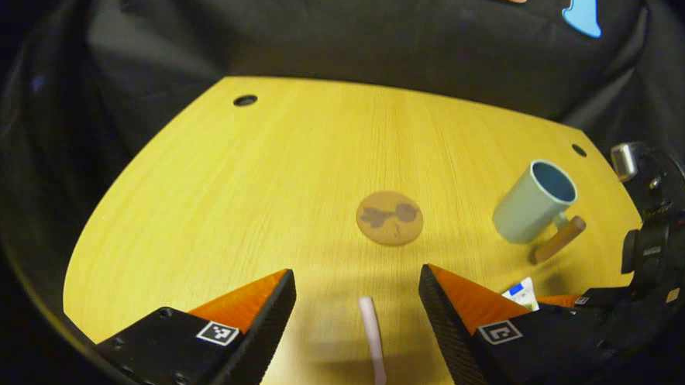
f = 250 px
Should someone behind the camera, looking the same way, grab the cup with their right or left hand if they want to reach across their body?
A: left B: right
A: left
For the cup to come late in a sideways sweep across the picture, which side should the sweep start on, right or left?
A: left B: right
A: left
